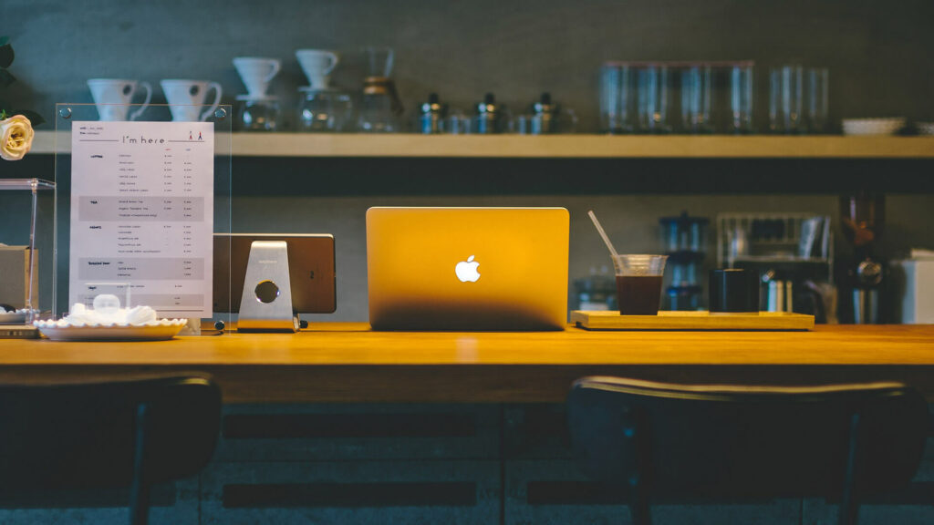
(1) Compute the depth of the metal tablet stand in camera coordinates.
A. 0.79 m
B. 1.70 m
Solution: B
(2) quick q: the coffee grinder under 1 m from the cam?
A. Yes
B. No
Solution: B
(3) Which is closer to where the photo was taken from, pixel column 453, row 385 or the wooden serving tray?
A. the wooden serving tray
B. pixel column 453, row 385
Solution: B
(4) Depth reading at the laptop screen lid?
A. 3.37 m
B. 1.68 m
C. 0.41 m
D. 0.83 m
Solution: B
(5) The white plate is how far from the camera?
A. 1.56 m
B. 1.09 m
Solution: A
